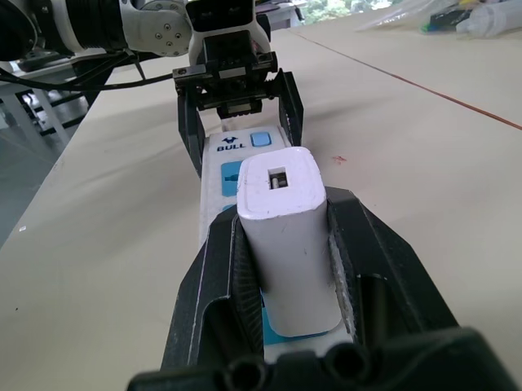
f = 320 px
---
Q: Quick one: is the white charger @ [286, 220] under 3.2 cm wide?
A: yes
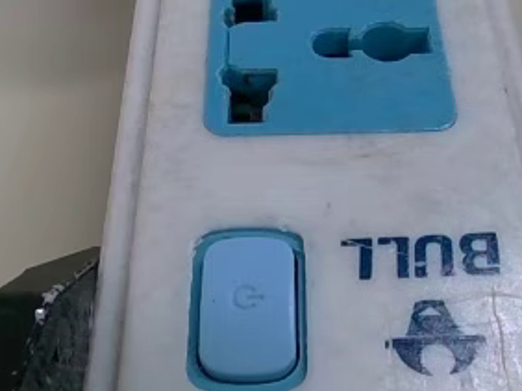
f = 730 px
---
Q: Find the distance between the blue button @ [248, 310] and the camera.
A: ~7.6 cm
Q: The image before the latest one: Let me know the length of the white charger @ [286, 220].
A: ~5.7 cm
